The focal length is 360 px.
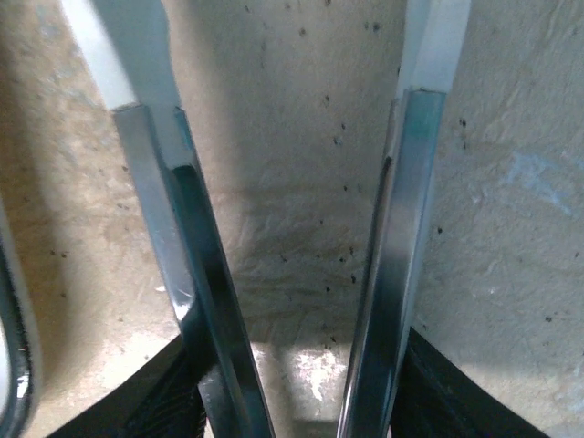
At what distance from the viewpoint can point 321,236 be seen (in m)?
0.09

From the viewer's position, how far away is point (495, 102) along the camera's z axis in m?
0.08

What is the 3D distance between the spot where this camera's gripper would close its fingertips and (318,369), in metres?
0.01

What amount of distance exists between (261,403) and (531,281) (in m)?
0.07

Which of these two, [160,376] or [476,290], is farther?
[476,290]

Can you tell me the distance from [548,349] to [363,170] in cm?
6.7

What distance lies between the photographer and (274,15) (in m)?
0.08

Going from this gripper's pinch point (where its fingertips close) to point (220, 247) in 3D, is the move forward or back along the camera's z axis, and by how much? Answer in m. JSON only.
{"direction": "back", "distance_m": 0.018}

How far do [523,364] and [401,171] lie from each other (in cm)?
6.6

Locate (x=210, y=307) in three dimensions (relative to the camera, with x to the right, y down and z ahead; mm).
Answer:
(-17, 19, 73)

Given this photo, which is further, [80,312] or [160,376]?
[80,312]

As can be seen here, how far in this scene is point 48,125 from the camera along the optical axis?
9.6 cm

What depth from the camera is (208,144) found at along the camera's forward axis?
0.09 meters

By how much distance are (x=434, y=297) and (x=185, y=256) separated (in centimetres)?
6.3

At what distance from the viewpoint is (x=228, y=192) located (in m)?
0.09

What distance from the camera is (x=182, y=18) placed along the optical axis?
3.42 inches

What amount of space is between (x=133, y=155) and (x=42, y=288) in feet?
0.22

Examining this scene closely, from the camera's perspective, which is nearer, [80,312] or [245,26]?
[245,26]

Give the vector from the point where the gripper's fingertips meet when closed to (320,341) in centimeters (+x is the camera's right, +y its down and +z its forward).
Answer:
(0.6, 0.2, 0.3)

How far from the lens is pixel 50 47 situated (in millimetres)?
92

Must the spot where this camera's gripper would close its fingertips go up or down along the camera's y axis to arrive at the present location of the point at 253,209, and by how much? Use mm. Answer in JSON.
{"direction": "up", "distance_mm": 35}

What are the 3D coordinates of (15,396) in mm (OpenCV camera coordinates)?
(-74, 48, 95)

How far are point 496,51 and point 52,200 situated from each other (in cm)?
12.0

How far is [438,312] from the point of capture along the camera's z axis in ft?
0.31

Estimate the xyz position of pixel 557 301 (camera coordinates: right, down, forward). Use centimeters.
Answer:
(6.7, 2.1, 8.9)
